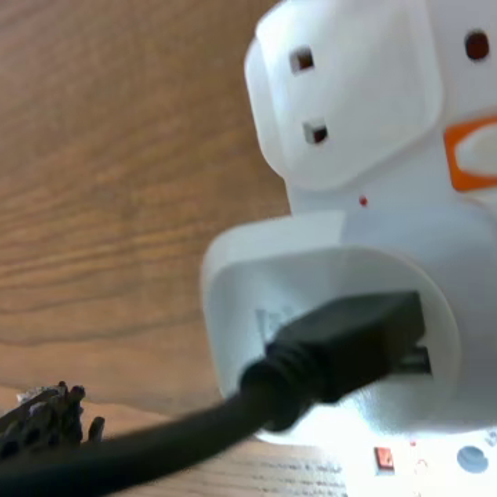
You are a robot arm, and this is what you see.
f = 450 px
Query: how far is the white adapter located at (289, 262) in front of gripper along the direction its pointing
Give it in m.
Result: The fingertips would come level with the white adapter located at (289, 262) after a forward move of 0.006m.
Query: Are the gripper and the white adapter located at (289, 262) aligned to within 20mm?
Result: No.
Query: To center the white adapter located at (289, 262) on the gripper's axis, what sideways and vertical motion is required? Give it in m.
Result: The sideways and vertical offset from the gripper's axis to the white adapter located at (289, 262) is 0.001m to the right and 0.032m up.
